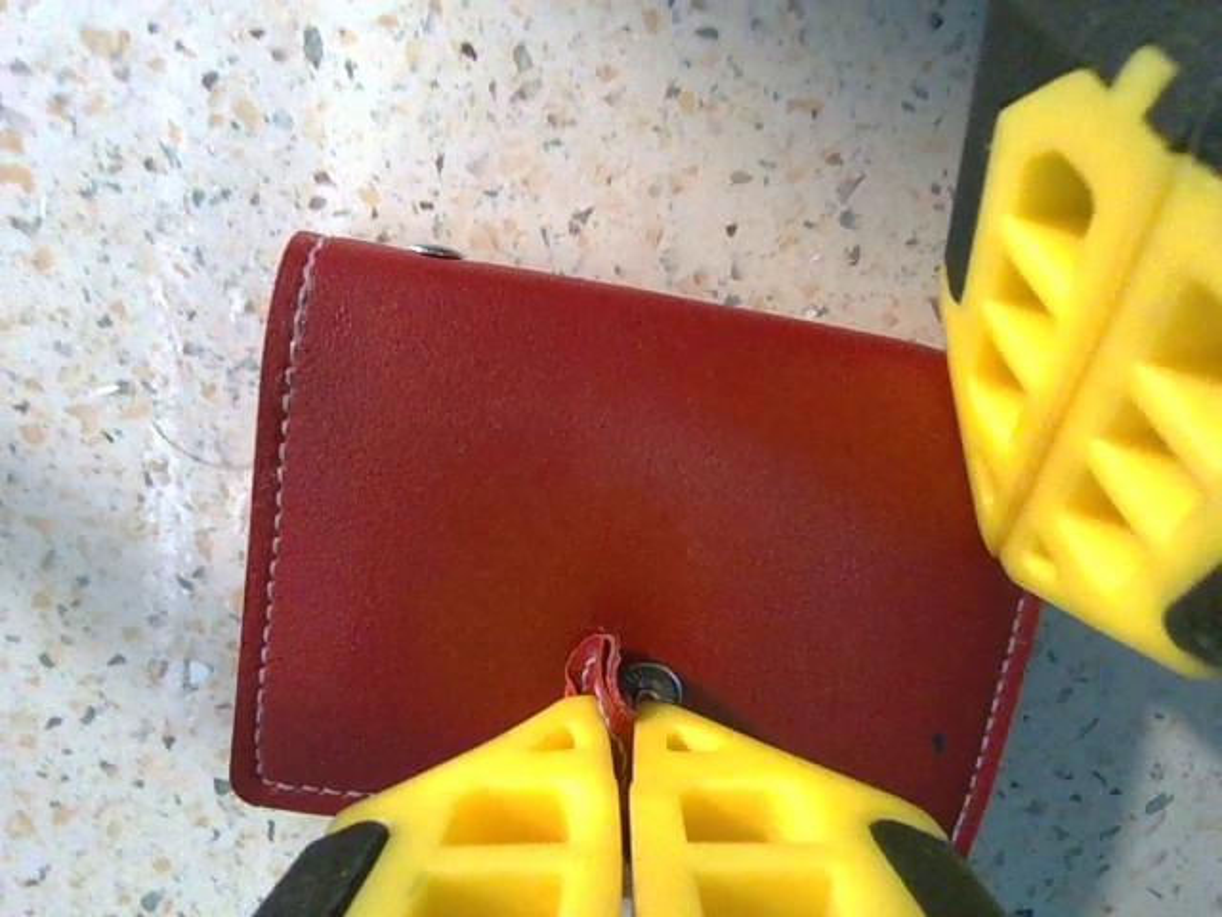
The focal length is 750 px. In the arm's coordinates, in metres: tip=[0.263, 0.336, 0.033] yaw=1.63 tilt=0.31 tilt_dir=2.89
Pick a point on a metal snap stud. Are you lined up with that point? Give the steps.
Metal snap stud: pixel (653, 682)
Where the gripper would land: (610, 668)
Gap right in the picture: about 0.004 m
Gap up in the picture: about 0.006 m
Picture right, in the arm's axes = (cos(yaw), sin(yaw)) = (cos(1.63), sin(1.63)) = (-0.059, 0.998)
Picture up, in the arm's axes = (-sin(yaw), cos(yaw)) = (-0.998, -0.059)
Move = gap right * picture right + gap up * picture up = 0.004 * (-0.059, 0.998) + 0.006 * (-0.998, -0.059) = (-0.006, 0.004) m
Goal = tip + move = (0.263, 0.336) + (-0.006, 0.004) = (0.257, 0.340) m
Distance to move = sqrt((-0.006)^2 + 0.004^2) = 0.007 m
Lined up (within 0.02 m)? 0.007 < 0.02, so yes
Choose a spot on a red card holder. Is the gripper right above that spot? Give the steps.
Red card holder: pixel (631, 516)
Where the gripper would land: (610, 668)
Gap right in the picture: about 0.002 m
Gap up in the picture: about 0.028 m
Picture right, in the arm's axes = (cos(yaw), sin(yaw)) = (cos(1.63), sin(1.63)) = (-0.059, 0.998)
Picture up, in the arm's axes = (-sin(yaw), cos(yaw)) = (-0.998, -0.059)
Move = gap right * picture right + gap up * picture up = 0.002 * (-0.059, 0.998) + 0.028 * (-0.998, -0.059) = (-0.028, 0.000) m
Goal = tip + move = (0.263, 0.336) + (-0.028, 0.000) = (0.235, 0.336) m
Distance to move = sqrt((-0.028)^2 + 0.000^2) = 0.028 m
Lined up (within 0.02 m)? 0.028 >= 0.02, so no
